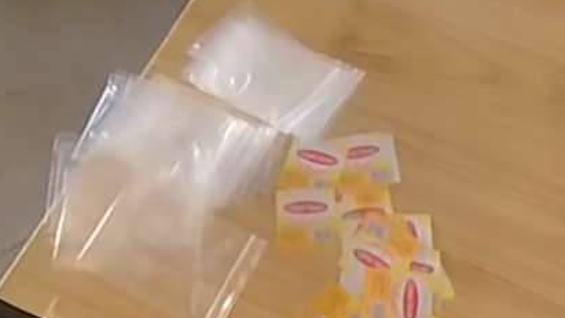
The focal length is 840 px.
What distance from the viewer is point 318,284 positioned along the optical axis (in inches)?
20.99

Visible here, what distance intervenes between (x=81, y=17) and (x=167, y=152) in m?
0.751

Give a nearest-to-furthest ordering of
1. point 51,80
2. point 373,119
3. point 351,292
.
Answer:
1. point 351,292
2. point 373,119
3. point 51,80

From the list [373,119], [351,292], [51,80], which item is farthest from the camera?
[51,80]

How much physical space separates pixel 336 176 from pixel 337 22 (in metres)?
0.131

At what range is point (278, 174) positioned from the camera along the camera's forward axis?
57.3 cm

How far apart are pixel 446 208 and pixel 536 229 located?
6.0 centimetres

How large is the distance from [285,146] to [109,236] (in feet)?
0.431

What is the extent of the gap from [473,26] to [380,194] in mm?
168

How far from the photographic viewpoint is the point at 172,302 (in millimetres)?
532

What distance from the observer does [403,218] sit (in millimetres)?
557

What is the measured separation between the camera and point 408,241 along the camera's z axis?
0.548m

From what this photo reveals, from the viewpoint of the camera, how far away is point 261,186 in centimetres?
56.8

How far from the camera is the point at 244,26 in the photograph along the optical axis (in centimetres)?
61.2

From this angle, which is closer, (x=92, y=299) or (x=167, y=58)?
(x=92, y=299)

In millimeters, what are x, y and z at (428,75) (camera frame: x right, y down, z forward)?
(107, -62, 615)

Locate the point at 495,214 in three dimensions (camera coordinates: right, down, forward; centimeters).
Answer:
(14.1, 3.6, 55.7)

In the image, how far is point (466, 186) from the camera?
0.566m

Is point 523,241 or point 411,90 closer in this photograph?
point 523,241

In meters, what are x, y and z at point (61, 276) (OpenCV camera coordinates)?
(-0.141, 0.074, 0.543)

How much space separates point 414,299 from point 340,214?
0.074 m

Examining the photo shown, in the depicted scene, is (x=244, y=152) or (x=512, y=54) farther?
(x=512, y=54)

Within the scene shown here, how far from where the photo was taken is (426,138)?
0.587 meters
